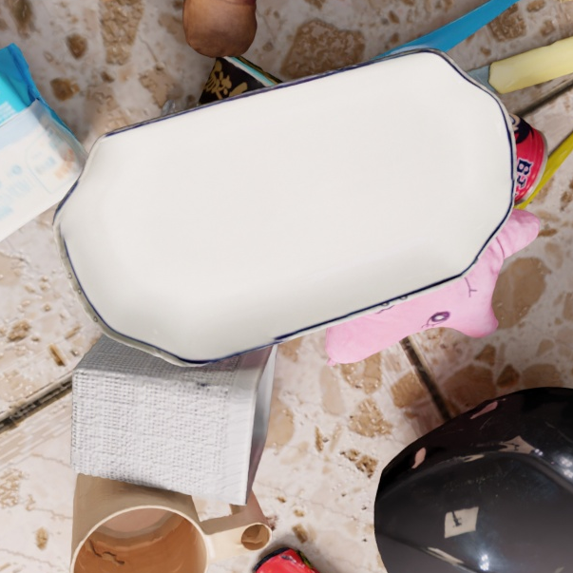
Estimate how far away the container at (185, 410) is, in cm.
56.9
